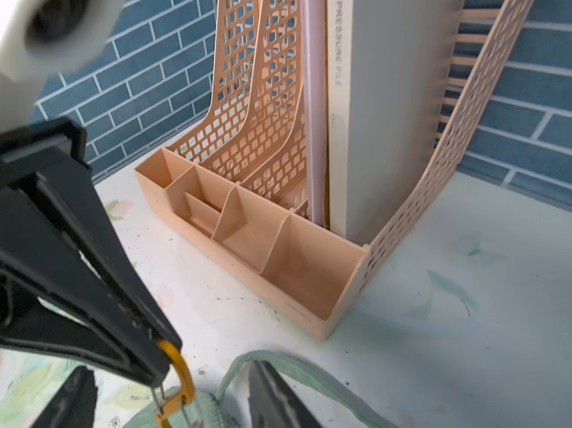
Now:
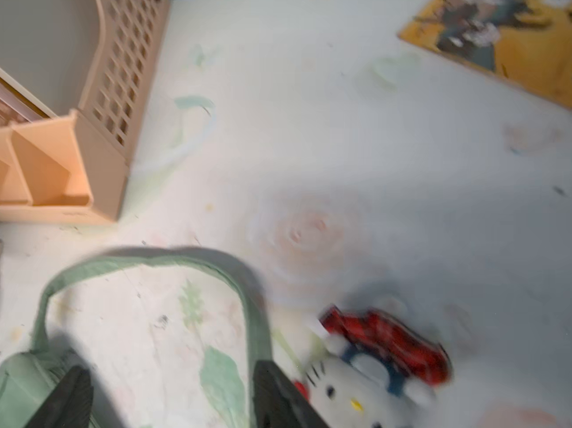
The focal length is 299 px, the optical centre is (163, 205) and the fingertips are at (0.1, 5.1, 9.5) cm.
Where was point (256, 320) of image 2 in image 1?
out of view
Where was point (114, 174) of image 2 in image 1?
[347, 303]
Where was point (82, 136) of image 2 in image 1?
[360, 268]
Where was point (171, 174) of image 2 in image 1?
[401, 339]
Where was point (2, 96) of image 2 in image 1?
[315, 197]
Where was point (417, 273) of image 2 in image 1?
out of view
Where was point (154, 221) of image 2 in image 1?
[365, 372]
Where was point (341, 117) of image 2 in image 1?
out of view
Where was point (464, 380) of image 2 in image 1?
out of view
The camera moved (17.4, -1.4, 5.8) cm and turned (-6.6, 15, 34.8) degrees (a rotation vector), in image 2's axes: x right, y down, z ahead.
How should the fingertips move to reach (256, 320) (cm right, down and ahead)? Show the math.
Match in image 1: out of view, so can't triangulate
Estimated depth ≈ 23.0 cm
Right of the camera ≈ 7.1 cm
Down from the camera ≈ 8.3 cm
From the fingertips = (right, down, depth) - fingertips = (7.1, 8.3, 23.0) - (0.1, 5.1, 9.5) = (7.0, 3.2, 13.5) cm
Is that point where the fingertips would close? no
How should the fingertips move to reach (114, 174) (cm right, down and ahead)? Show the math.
Match in image 1: (347, 303)
Lens distortion: small
Without the rotation = (347, 303) rotated by (6.6, -15, -34.8) degrees = (264, 174)
Disparity in x = 264 - 114 = 150 px
Pixels from centre = 264 - 163 = 101 px
Depth = (focal length · move right - pixels from centre · move ahead) / disparity = (299 · 17.4 - 101 · 5.8) / 150 = (5202.6 - 585.8) / 150 = 4616.8 / 150 = 30.8 cm
Right of the camera ≈ -5.1 cm
Down from the camera ≈ -2.9 cm
From the fingertips = (right, down, depth) - fingertips = (-5.1, -2.9, 30.8) - (0.1, 5.1, 9.5) = (-5.2, -8.0, 21.3) cm
Is that point where the fingertips would close? no
